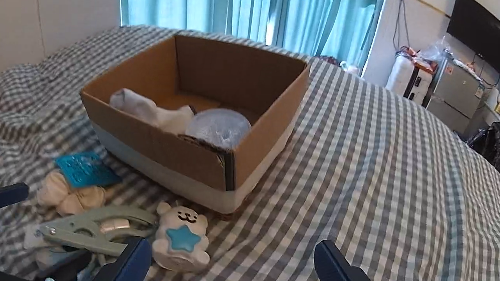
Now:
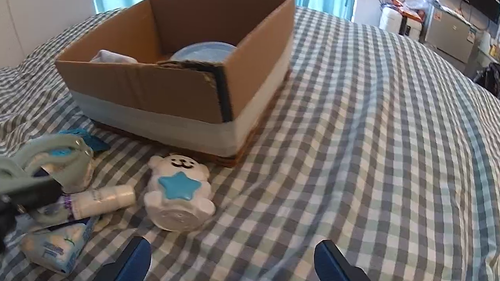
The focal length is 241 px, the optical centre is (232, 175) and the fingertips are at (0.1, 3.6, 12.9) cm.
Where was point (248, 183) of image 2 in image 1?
[240, 238]
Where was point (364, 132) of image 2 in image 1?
[348, 205]
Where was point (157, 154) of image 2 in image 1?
[164, 196]
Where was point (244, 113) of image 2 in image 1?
[245, 183]
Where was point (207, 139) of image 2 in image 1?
[210, 198]
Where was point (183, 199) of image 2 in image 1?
[185, 250]
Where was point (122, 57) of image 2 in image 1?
[143, 99]
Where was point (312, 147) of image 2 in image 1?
[299, 214]
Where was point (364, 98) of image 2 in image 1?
[357, 169]
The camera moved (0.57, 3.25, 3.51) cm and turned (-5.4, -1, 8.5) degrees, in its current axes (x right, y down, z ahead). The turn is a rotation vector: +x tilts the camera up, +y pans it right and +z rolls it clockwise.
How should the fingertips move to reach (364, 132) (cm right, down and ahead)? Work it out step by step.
Same point in image 1: (348, 205)
Lens distortion: too large to triangulate
Depth by eye ≈ 19.9 cm
Right of the camera ≈ 12.3 cm
Down from the camera ≈ -4.0 cm
From the fingertips = (right, down, depth) - fingertips = (12.3, -4.0, 19.9) - (0.1, 3.6, 12.9) = (12.2, -7.6, 7.0) cm
If I closed now, would that point be between the fingertips? no
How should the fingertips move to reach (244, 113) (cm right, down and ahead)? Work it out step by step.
Same point in image 1: (245, 183)
Lens distortion: small
With the camera's turn undone = (245, 183) rotated by (5.4, 1, -8.5) degrees = (249, 158)
Shift in y = 158 - 113 = 45 px
Pixels from centre = 158 - 175 = -17 px
Depth = (focal length × move down - pixels from centre × move ahead) / shift = (241 × 3.25 - (-17) × 3.51) / 45 = (783.25 - (-59.67)) / 45 = 842.92 / 45 = 18.7 cm
Right of the camera = (x - centre x) × depth / focal length = (244 - 232) × 18.7 / 241 = 0.9 cm
Down from the camera = (y - centre y) × depth / focal length = (113 - 175) × 18.7 / 241 = -4.8 cm
From the fingertips = (right, down, depth) - fingertips = (0.9, -4.8, 18.7) - (0.1, 3.6, 12.9) = (0.8, -8.4, 5.8) cm
If I closed now, would that point be between the fingertips? no
